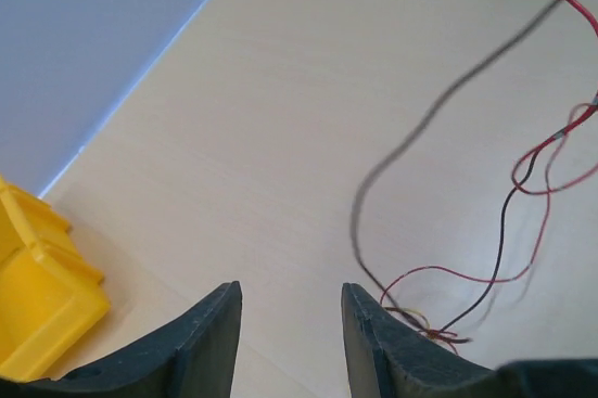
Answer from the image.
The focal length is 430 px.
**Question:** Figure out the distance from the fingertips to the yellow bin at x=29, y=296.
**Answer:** ~38.7 centimetres

